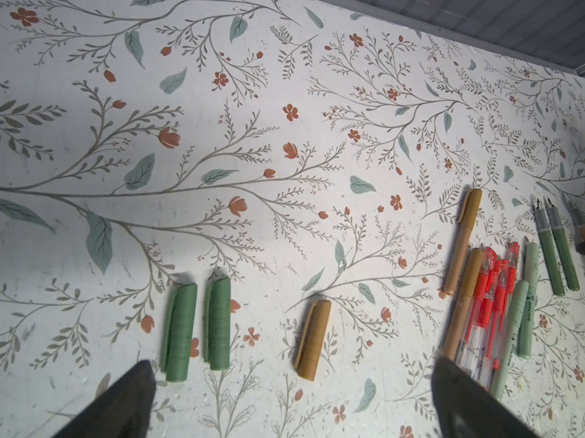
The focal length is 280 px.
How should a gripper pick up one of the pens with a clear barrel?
Grip it gently around the middle of the barrel so it doesn't roll or slip.
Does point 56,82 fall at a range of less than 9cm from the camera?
No
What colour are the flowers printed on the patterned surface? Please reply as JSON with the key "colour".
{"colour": "orange-red"}
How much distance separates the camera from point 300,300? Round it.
23cm
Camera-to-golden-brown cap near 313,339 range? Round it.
22cm
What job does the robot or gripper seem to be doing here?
Probably sorting pens and caps by colour
